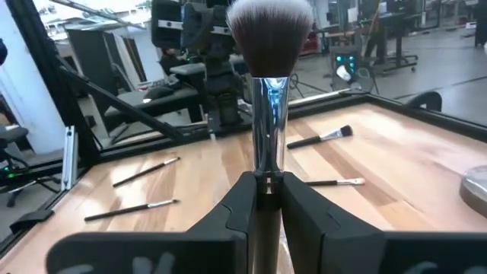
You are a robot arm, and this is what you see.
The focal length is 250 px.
Sliding a ruler held flat across the picture from its bottom edge upward, which of the silver ferrule at (269, 94) or the handle at (313, 140) does the ruler reach first? The handle
If the brush at (344, 132) and the silver ferrule at (269, 94) were both pushed rightward across the camera's view, which of the brush at (344, 132) or the silver ferrule at (269, 94) would be in the lead? The brush
If the camera turned away from the brush at (344, 132) by mistake, from which edge of the view would the brush at (344, 132) leave, right or left? Right
Treating the picture as a map oriented with south at the top, which is further south: the handle at (313, 140) or the silver ferrule at (269, 94)? The silver ferrule
Would the silver ferrule at (269, 94) lead if the handle at (313, 140) and the silver ferrule at (269, 94) got reeled in toward the camera together? Yes
